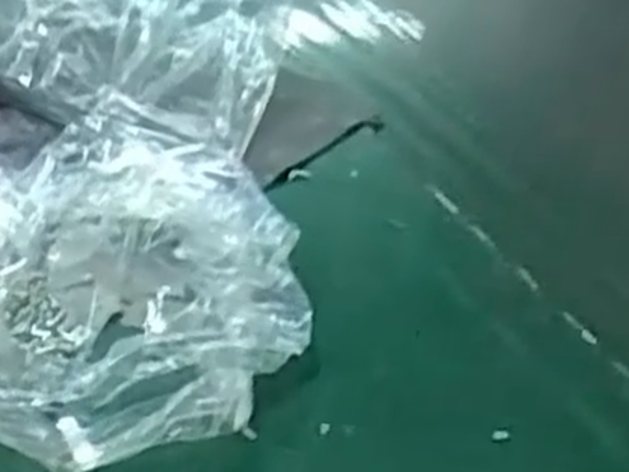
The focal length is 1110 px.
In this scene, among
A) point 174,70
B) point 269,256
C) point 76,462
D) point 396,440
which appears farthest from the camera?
point 174,70

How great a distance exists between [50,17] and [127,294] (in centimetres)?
21.7

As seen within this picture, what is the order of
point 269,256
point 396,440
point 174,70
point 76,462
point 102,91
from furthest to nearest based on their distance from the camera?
point 174,70 → point 102,91 → point 269,256 → point 396,440 → point 76,462

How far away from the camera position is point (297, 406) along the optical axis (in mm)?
454

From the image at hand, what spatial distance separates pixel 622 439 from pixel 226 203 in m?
0.19

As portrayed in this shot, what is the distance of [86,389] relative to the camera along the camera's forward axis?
16.72 inches

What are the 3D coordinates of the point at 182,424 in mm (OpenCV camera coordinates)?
(-51, 73, 425)

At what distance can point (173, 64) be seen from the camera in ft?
2.22

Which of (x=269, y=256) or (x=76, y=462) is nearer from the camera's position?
(x=76, y=462)

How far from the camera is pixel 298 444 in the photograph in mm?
442

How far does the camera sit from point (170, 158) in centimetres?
49.3

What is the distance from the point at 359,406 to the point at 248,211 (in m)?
0.10

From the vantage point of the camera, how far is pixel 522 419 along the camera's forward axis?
0.47 m

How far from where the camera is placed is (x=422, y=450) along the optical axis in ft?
1.48

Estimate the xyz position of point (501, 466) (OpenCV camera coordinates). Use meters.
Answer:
(0.071, 0.091, 0.452)

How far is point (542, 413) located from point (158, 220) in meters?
0.18

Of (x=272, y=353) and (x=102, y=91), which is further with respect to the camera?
(x=102, y=91)

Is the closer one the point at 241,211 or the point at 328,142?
the point at 241,211

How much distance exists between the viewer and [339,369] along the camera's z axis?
0.48m

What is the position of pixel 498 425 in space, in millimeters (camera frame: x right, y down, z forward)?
(72, 77, 467)

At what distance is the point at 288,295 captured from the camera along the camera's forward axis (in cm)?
48.9

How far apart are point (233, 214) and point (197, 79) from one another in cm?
19.3

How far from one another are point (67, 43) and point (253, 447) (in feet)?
0.89
